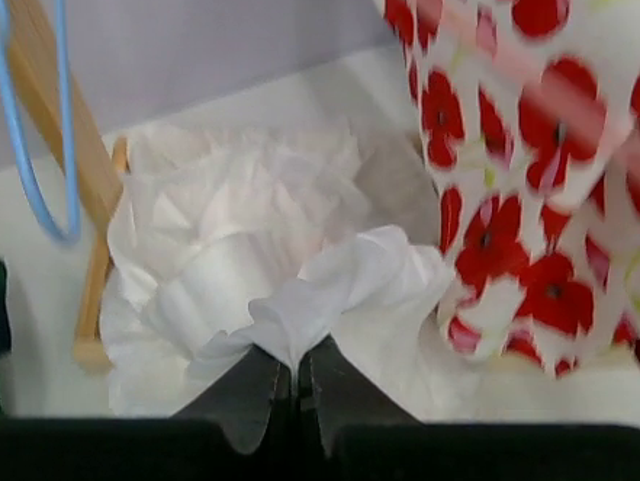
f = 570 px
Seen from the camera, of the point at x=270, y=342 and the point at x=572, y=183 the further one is the point at x=572, y=183.
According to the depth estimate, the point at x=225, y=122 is 65.4 cm from the camera.
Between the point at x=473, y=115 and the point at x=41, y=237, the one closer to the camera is the point at x=473, y=115.
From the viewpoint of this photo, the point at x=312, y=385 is 9.2 cm away.
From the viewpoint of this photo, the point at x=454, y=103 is 35.2 cm away.
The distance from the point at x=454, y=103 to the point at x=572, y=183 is 11.0 cm.
